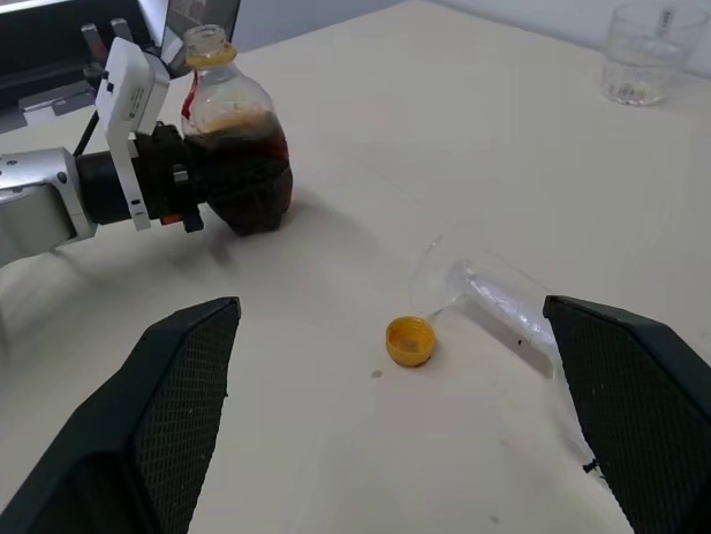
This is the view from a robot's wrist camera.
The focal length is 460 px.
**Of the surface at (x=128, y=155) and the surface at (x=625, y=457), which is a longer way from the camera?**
The surface at (x=128, y=155).

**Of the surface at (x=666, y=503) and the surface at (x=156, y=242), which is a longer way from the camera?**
The surface at (x=156, y=242).

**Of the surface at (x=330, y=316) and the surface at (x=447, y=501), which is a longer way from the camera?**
The surface at (x=330, y=316).

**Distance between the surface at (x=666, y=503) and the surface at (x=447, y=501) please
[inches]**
6.8 inches.

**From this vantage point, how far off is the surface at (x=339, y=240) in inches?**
14.2 inches.

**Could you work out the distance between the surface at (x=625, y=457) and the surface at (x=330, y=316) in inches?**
9.5 inches.

